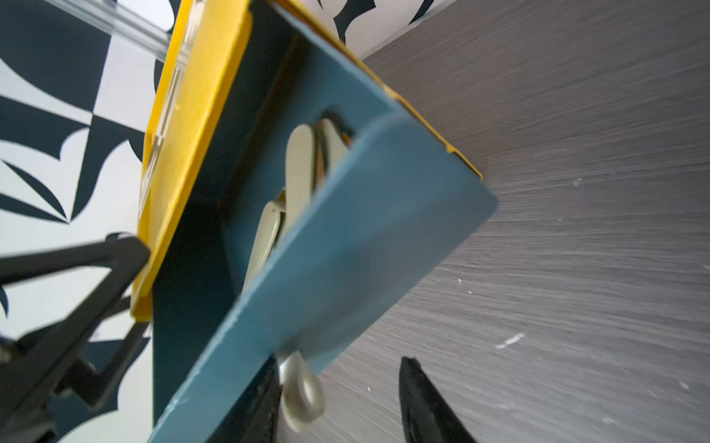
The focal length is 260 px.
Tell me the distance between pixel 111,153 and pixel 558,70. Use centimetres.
They're about 58.8 centimetres apart.
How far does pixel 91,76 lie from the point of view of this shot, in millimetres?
Close to 385 millimetres.
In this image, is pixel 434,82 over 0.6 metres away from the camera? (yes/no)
No.
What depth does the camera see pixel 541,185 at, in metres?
Looks like 0.212 metres.
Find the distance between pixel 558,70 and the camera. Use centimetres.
21.9 centimetres.
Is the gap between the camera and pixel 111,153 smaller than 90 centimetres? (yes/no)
Yes.
